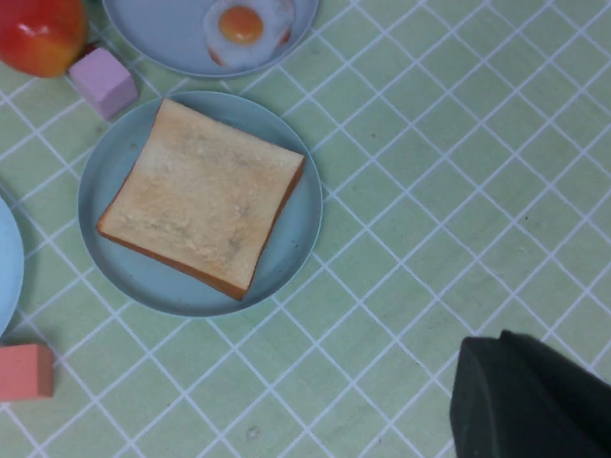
Input: Need depth of the surface at (336, 92) from the camera. No need to be exact.
Output: 21 inches
Input: Which has the larger distance to the camera, the toast at (203, 196) or the surface at (483, 137)?
Output: the surface at (483, 137)
Input: Which one is closer to the lens, the surface at (383, 49) or the surface at (129, 410), in this image?
Output: the surface at (129, 410)
Input: Find the depth of the surface at (217, 100). No need to be exact.
Output: 20 inches
Input: If I'm looking through this camera, how far away is the surface at (252, 341)? No need to be exact.
Output: 17 inches
Input: How far does the camera sit from the surface at (548, 328)? No need to be exact.
Output: 19 inches
